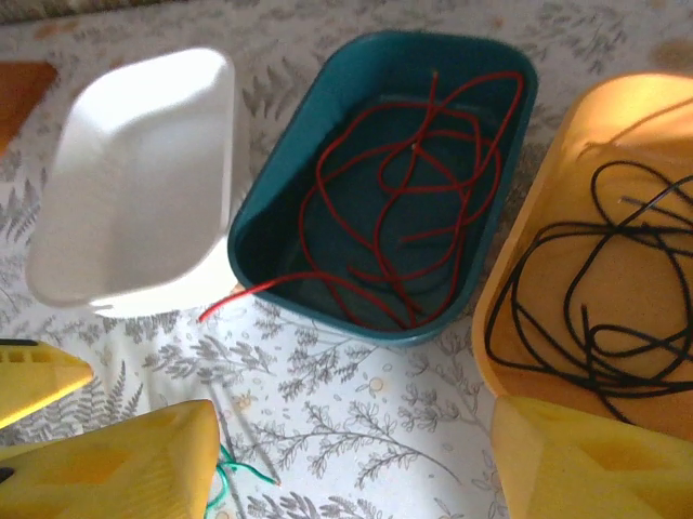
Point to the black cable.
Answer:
(586, 324)

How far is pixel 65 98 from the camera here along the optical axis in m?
0.503

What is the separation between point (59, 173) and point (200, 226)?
12.3 cm

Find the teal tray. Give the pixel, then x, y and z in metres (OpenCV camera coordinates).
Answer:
(283, 189), at (-0.051, -0.053, 0.322)

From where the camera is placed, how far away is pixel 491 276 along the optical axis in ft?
0.769

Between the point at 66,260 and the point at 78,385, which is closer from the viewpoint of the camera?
the point at 78,385

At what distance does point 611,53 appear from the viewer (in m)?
0.367

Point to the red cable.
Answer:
[417,146]

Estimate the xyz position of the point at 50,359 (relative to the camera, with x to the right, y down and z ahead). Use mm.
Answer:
(-186, 63, 260)

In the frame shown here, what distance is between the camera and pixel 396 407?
27.6 centimetres

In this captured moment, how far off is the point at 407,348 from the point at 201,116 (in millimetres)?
313

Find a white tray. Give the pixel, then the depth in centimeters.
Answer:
(141, 172), 41.7 centimeters

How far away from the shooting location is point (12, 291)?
388 mm

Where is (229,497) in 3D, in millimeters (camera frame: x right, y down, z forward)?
(-78, 156, 272)

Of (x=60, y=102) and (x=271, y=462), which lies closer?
(x=271, y=462)

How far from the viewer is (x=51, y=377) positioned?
258 mm

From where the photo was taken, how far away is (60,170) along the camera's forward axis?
0.354 metres

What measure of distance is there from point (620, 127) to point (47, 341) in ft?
1.602

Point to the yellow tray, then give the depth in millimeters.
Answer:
[605, 119], 299 millimeters

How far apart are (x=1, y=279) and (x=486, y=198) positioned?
44.6cm

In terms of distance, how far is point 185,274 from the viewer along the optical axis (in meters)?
0.275

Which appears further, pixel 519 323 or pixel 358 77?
pixel 358 77
